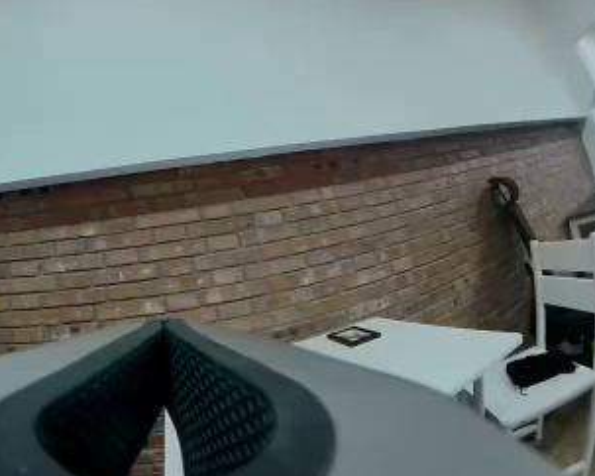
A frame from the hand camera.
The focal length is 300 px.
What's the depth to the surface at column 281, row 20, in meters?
1.12 m
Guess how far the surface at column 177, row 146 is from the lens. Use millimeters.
864 mm
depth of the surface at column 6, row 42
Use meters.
0.59 m
